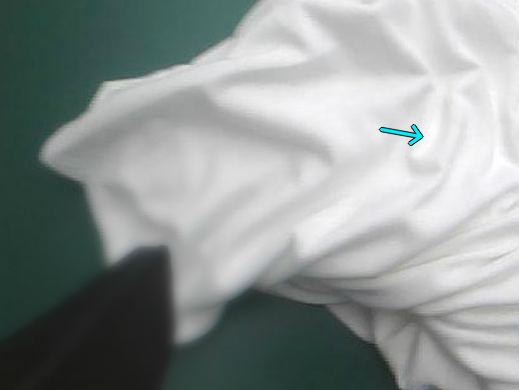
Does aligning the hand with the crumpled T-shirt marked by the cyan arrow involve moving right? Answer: yep
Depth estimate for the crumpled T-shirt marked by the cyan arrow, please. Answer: around 239 millimetres
